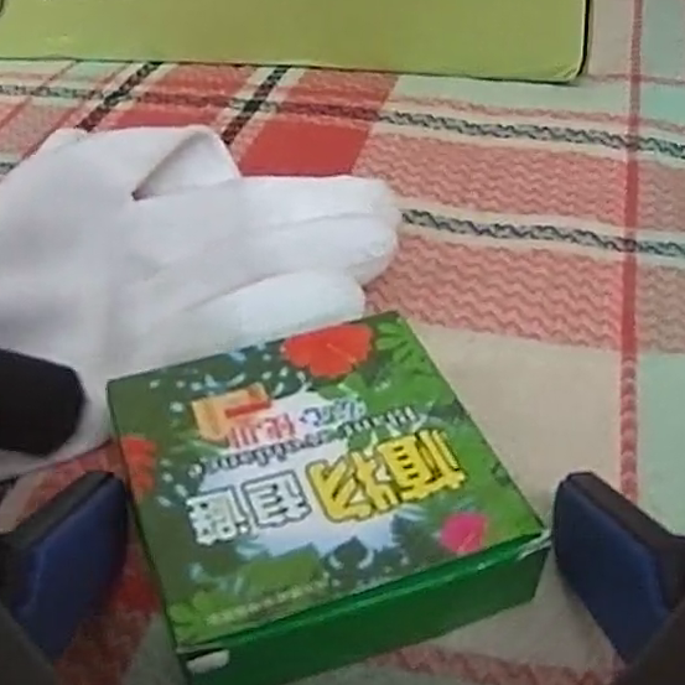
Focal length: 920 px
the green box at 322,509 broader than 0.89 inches yes
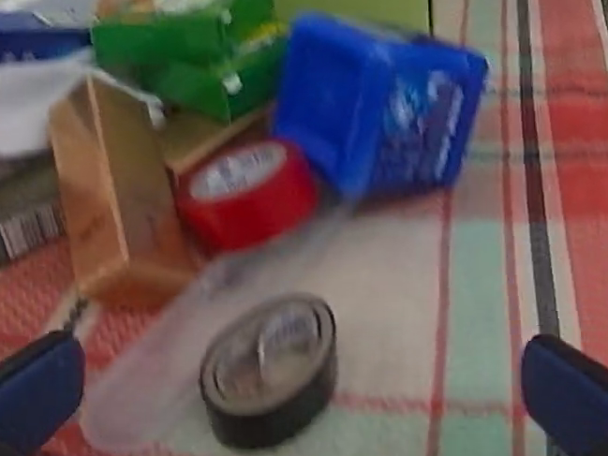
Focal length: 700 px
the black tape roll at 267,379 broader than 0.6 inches yes
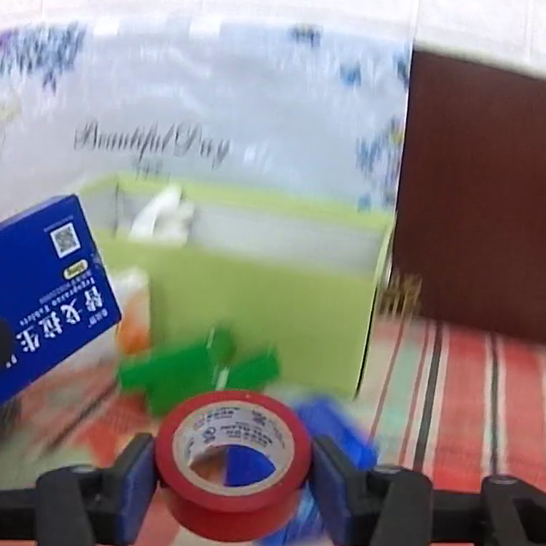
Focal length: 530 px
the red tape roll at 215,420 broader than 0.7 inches yes
